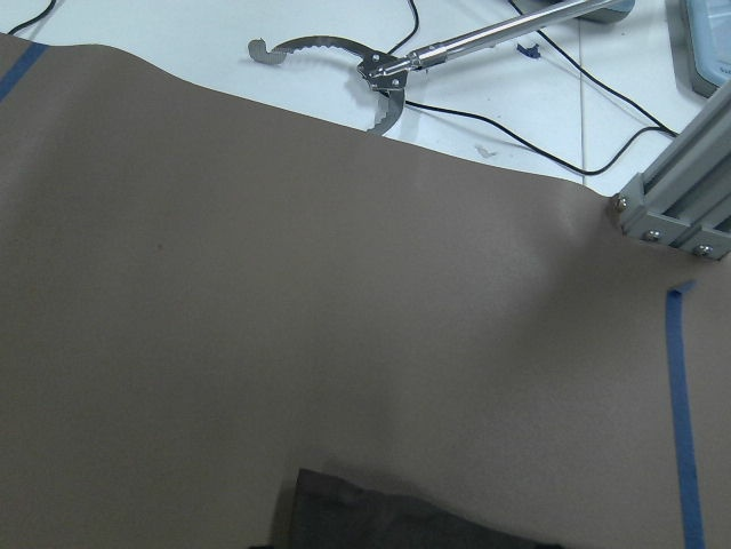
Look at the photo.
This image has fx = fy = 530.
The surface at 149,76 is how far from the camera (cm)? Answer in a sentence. It's 32.4cm away.
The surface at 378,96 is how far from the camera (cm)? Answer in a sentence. It's 50.0cm away.
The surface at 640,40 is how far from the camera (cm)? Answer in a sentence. It's 63.1cm away.
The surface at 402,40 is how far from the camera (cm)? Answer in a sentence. It's 55.1cm away.
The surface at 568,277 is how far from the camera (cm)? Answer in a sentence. It's 30.2cm away.
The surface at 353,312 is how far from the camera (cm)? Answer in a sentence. It's 26.8cm away.
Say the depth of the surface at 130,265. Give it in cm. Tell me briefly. About 26.0cm from the camera.
